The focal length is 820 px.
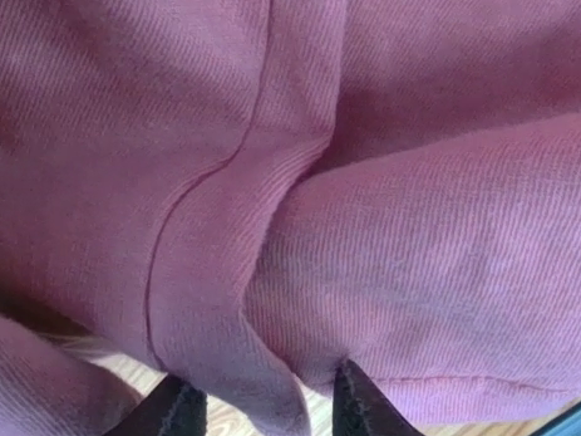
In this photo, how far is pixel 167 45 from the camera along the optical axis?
116 millimetres

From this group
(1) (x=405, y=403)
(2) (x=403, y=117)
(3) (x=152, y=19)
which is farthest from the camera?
(1) (x=405, y=403)

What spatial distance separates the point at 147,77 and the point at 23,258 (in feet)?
0.114

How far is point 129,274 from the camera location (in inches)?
4.74

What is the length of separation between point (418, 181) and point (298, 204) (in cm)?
1.8

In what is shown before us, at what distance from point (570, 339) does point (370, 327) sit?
31 mm

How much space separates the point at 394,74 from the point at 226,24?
0.029m

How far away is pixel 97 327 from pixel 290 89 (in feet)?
0.156

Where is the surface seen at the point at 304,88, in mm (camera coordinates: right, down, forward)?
(2, -19, 124)

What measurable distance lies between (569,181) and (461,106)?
0.099ft

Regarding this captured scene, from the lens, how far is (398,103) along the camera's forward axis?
134 millimetres

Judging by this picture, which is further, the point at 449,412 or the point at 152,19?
the point at 449,412

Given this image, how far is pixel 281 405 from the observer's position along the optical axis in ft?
0.440

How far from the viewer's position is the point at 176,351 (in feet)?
0.405

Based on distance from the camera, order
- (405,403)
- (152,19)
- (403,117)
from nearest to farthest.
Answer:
(152,19) < (403,117) < (405,403)

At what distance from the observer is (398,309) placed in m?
0.126

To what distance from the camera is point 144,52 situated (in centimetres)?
11.7

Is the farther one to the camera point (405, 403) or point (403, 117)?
point (405, 403)

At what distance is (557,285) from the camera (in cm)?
11.7

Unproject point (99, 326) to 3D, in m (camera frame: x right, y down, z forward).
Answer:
(-0.030, 0.017, 0.127)

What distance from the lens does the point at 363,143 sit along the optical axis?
0.442 ft

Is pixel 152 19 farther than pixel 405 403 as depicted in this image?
No

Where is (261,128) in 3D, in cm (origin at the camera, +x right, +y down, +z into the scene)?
(-0.5, -1.4, 12.9)
